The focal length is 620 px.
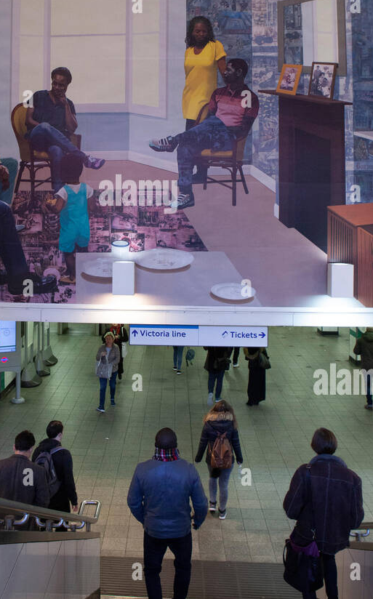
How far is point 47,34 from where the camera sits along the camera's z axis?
6693 millimetres

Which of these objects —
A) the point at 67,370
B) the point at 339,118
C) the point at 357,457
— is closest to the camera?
the point at 339,118

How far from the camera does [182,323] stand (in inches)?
276

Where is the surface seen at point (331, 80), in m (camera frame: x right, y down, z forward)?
(1.61, -2.43, 6.79)

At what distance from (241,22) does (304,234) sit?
2.47m

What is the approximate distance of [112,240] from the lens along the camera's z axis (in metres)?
6.99

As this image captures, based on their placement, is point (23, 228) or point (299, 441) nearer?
point (23, 228)

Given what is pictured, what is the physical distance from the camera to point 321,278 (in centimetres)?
705

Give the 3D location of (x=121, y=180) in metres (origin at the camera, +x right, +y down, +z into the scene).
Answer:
(-0.74, -1.35, 6.90)

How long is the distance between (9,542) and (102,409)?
7.31 metres

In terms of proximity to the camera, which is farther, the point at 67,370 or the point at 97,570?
the point at 67,370

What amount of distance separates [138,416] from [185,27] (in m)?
6.12

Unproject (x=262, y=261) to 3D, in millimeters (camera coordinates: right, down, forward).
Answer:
(836, -437, 6997)

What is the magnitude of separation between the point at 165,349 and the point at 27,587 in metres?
11.7

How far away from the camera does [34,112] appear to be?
6.78 meters

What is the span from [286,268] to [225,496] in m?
2.64

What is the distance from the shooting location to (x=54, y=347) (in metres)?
14.8

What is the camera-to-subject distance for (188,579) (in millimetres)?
4504

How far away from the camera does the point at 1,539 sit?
9.70ft

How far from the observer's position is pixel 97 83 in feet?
22.2

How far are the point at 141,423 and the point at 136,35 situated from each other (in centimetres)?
585

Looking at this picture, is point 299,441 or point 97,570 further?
point 299,441

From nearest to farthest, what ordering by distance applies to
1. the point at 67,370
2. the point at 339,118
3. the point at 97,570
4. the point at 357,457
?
the point at 97,570 → the point at 339,118 → the point at 357,457 → the point at 67,370
